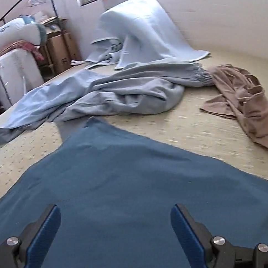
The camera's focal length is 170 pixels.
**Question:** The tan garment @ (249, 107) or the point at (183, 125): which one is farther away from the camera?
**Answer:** I think the point at (183, 125).

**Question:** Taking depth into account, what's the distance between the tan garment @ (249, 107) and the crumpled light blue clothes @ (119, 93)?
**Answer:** It comes to 33.4 centimetres.

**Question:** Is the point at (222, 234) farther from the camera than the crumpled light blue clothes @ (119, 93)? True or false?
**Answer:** false

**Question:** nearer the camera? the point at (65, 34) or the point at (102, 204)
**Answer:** The closer one is the point at (102, 204).

